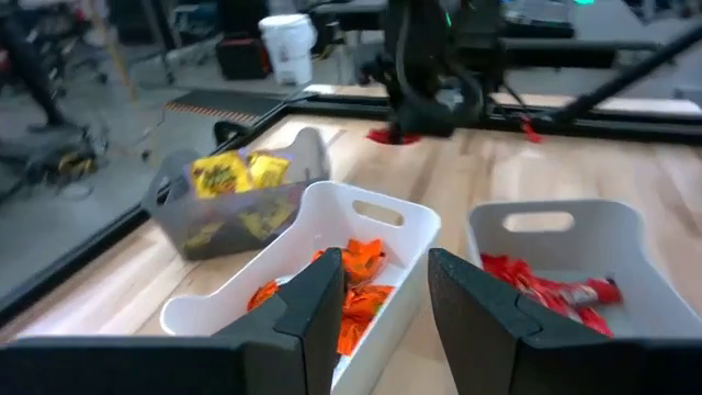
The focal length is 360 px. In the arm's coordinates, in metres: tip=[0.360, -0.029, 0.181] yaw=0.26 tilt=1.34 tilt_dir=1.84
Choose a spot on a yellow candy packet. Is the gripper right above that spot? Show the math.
Yellow candy packet: pixel (221, 176)
Going straight down, the gripper lands: below the picture
Offset right in the picture: about -0.170 m
Offset up in the picture: about 0.280 m
Picture right, in the arm's axes = (cos(yaw), sin(yaw)) = (cos(0.26), sin(0.26)) = (0.966, 0.257)
Picture up, in the arm's axes = (-sin(yaw), cos(yaw)) = (-0.257, 0.966)
Move = offset right * picture right + offset up * picture up = -0.170 * (0.966, 0.257) + 0.280 * (-0.257, 0.966) = (-0.236, 0.227) m
Goal = tip + move = (0.360, -0.029) + (-0.236, 0.227) = (0.124, 0.198) m
Length of the move = sqrt((-0.236)^2 + 0.227^2) = 0.327 m
Lined up (within 0.02 m)? 0.327 >= 0.02, so no
